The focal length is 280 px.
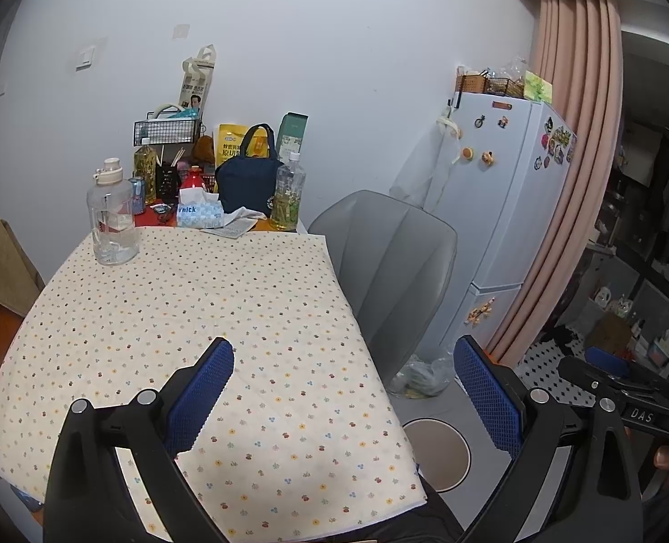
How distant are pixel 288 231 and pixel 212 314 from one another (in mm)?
438

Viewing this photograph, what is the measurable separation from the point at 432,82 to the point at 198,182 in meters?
1.16

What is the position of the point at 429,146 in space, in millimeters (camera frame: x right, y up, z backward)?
(477, 626, -1235)

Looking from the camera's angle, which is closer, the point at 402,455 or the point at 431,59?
the point at 402,455

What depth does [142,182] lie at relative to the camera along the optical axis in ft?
2.24

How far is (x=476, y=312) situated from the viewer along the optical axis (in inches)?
46.71

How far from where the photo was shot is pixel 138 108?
30.43 inches

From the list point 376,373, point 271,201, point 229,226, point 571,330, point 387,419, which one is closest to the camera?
point 387,419

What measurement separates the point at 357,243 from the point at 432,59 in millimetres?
1047

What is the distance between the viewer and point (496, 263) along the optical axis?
1.04 m

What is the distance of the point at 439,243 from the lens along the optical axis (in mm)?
701

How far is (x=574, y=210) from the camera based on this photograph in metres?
0.95

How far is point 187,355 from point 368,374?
28.1 centimetres

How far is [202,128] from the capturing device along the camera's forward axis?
0.93m

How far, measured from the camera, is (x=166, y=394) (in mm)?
70

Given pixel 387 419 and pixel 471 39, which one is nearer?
pixel 387 419

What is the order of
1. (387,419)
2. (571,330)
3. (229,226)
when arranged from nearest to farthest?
1. (387,419)
2. (229,226)
3. (571,330)

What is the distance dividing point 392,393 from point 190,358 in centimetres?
110.8

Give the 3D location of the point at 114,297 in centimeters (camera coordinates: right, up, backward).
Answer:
(-41.7, -5.4, -40.4)

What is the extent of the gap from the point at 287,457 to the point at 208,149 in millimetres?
1056

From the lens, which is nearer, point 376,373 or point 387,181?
point 376,373

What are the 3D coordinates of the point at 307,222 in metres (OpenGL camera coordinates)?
(-0.129, 0.233, -1.299)

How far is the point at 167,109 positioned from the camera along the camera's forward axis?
79.0 centimetres
